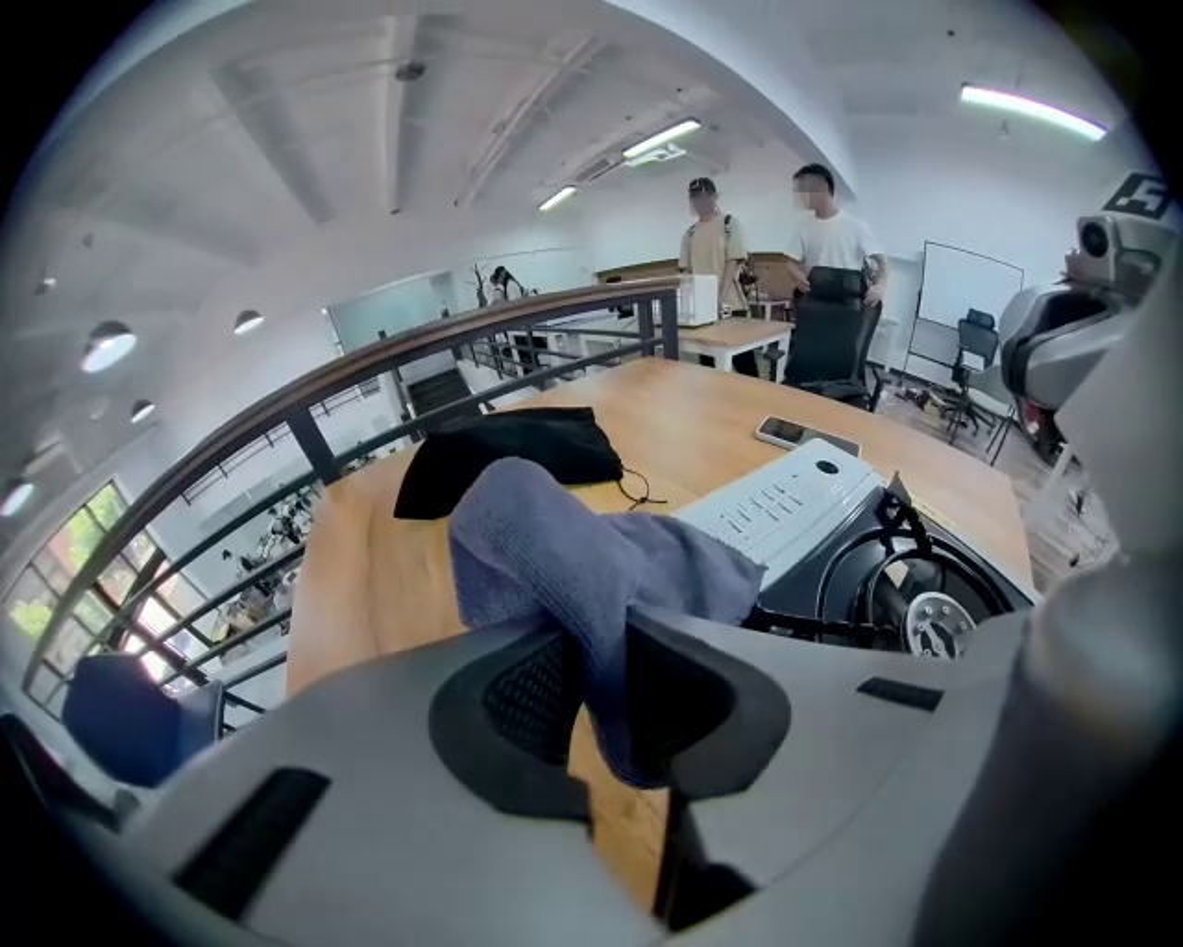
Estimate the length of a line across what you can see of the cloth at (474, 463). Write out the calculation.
True size ~ 28.3 cm
Edge pixels: (405, 478), (604, 436)
Size in the image = sqrt((604 - 405)**2 + (478 - 436)**2) = 203 px
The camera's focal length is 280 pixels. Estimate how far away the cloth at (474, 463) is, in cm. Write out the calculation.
Distance = focal length * true size / size in the image = 280 * 28.3 / 203 = 39.0 cm
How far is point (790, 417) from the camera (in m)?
0.446
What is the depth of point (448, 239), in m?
4.008
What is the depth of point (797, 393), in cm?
52.7
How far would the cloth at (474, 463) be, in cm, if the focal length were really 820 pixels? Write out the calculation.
Distance = focal length * true size / size in the image = 820 * 28.3 / 203 = 114.3 cm
